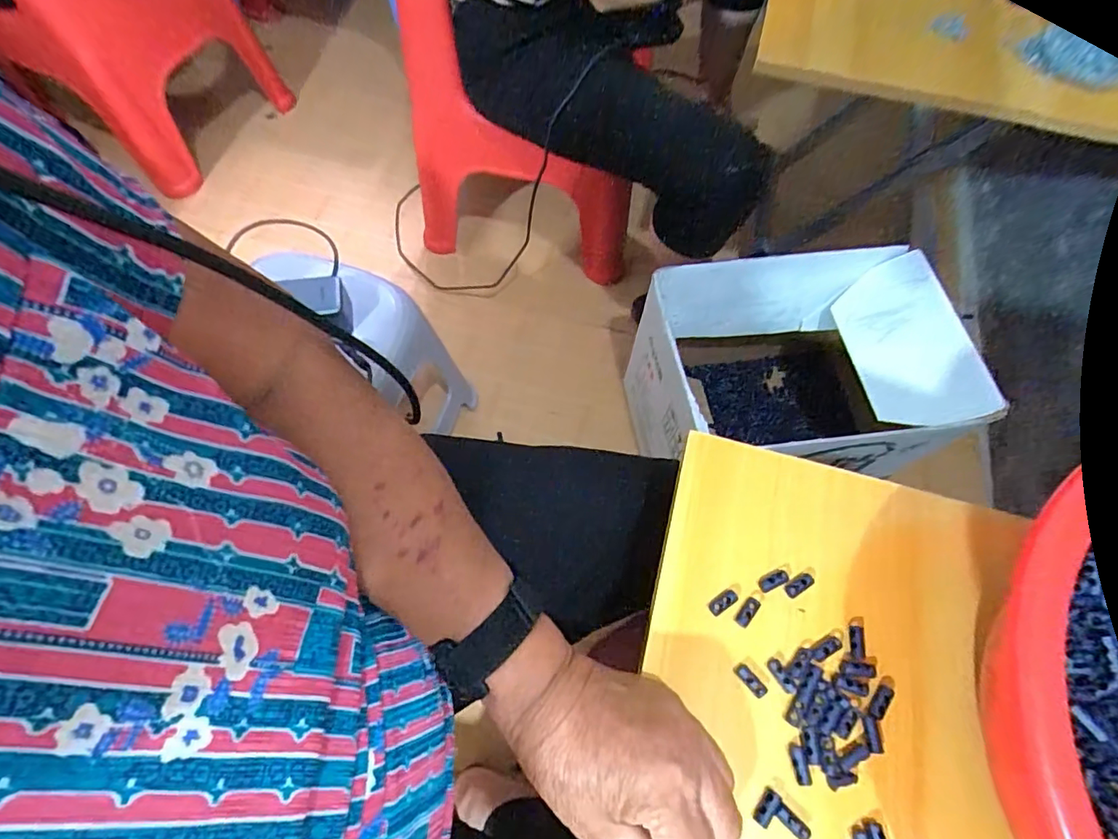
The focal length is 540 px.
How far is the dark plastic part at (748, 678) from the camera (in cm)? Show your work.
Opposite edges: (737, 665), (764, 695)
Real size: about 2.4 cm
Size in pixels = sqrt((764 - 737)^2 + (695 - 665)^2) = 40 px
Depth = focal length * real size / size in pixels = 540 * 2.4 / 40 = 32.4 cm
